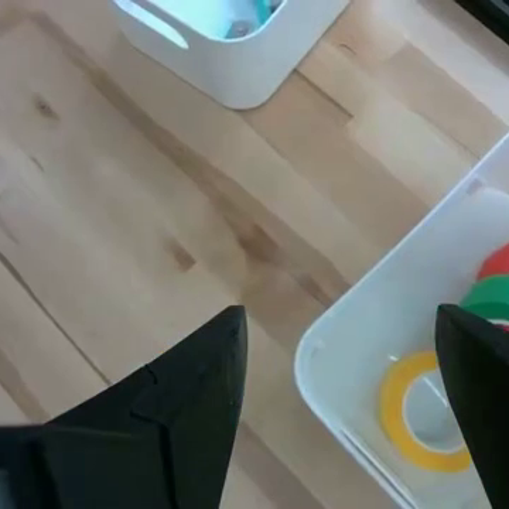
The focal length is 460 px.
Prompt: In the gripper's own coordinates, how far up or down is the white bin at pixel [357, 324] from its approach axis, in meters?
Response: 0.083m down

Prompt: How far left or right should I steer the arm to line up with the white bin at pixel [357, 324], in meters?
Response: 0.018m to the right

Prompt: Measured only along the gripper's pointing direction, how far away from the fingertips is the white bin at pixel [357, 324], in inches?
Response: around 6.0in

